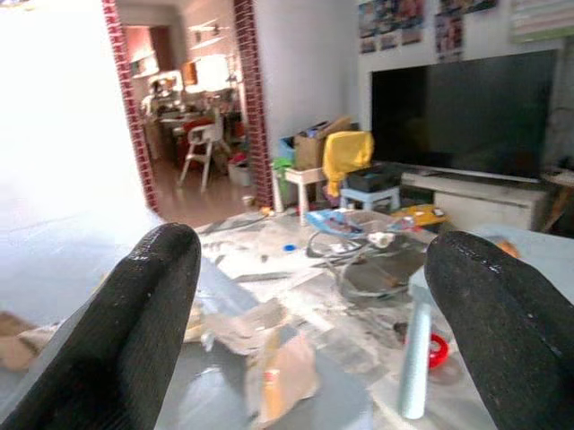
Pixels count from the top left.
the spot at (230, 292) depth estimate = 47.2 cm
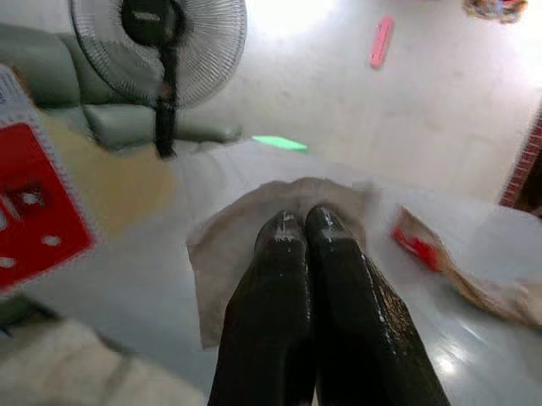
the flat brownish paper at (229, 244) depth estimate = 11.0 cm
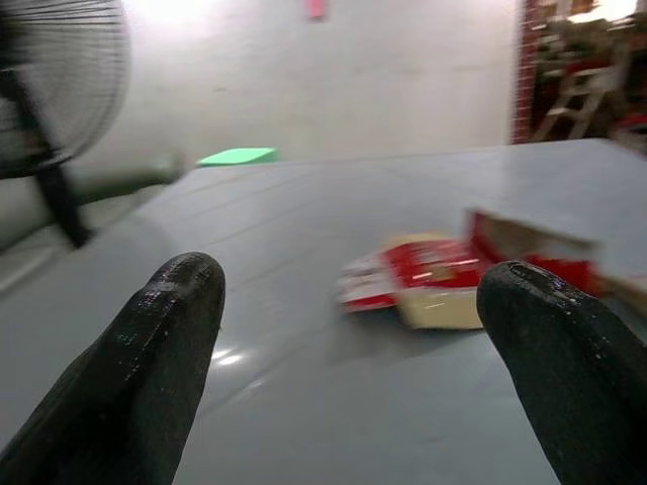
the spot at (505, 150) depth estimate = 87.1 cm
